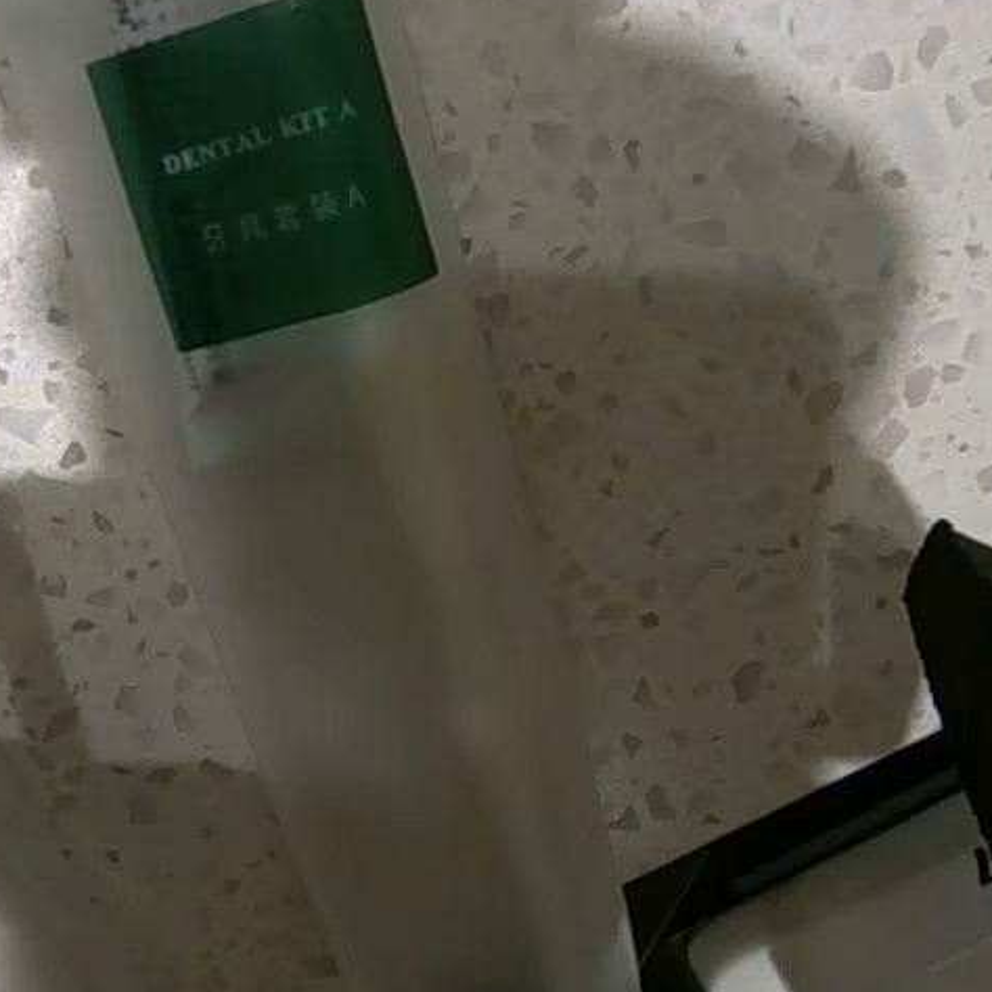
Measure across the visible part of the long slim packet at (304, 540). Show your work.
Actual size: about 3.7 cm
Edges: (192, 581), (513, 465)
Size in the image = sqrt((513 - 192)^2 + (581 - 465)^2) = 341 px
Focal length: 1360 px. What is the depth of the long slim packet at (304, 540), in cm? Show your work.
Distance = focal length * actual size / size in the image = 1360 * 3.7 / 341 = 14.8 cm
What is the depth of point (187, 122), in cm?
12.5
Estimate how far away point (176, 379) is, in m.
0.139
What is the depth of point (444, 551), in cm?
14.5
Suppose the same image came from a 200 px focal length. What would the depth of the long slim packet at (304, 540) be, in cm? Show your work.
Distance = focal length * actual size / size in the image = 200 * 3.7 / 341 = 2.2 cm
